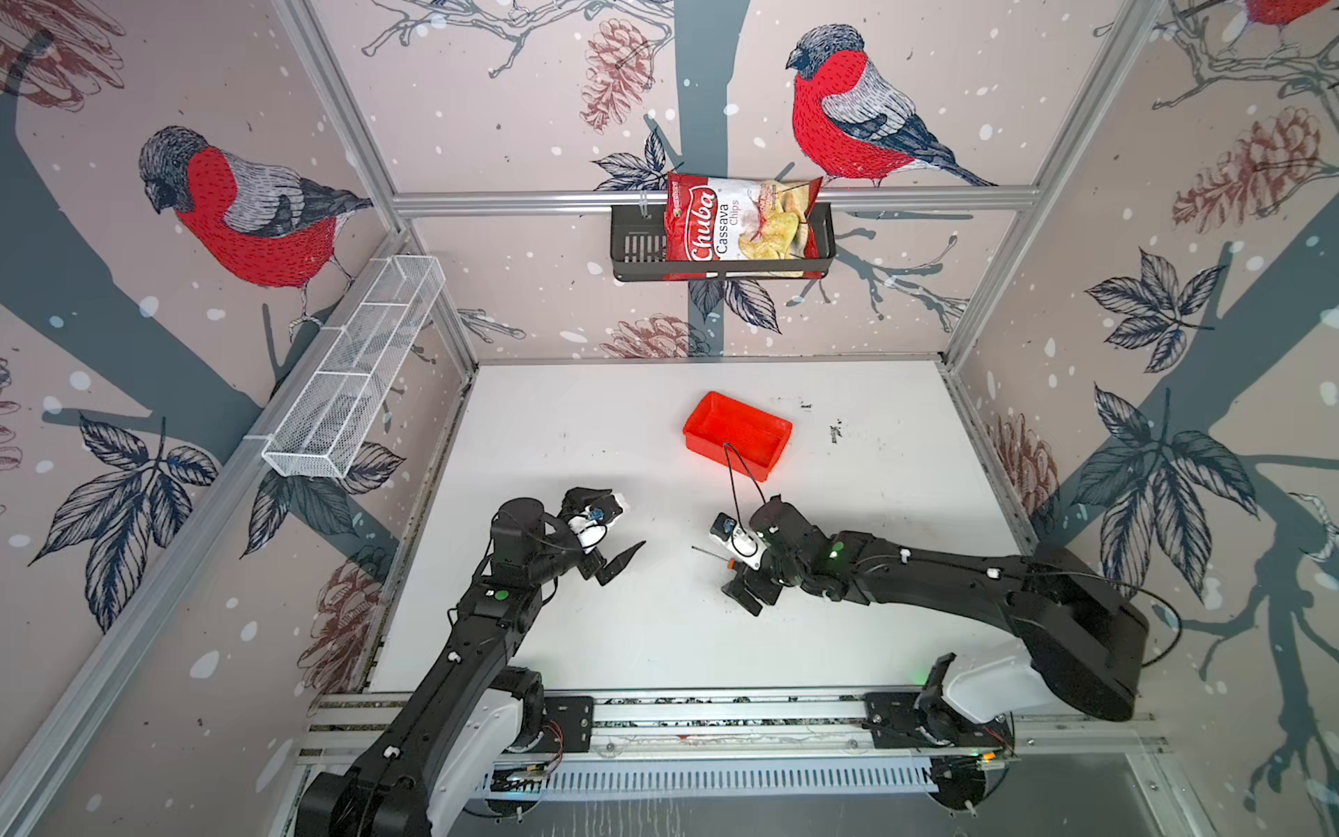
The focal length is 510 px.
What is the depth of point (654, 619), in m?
0.852
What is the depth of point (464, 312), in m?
1.161
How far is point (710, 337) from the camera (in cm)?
123.5
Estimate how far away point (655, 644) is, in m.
0.840
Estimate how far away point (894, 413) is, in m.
1.135
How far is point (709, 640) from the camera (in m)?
0.835
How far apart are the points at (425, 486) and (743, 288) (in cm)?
81.2
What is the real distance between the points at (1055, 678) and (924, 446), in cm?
66.2
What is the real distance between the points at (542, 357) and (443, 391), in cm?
24.0
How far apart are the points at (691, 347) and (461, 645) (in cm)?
85.6
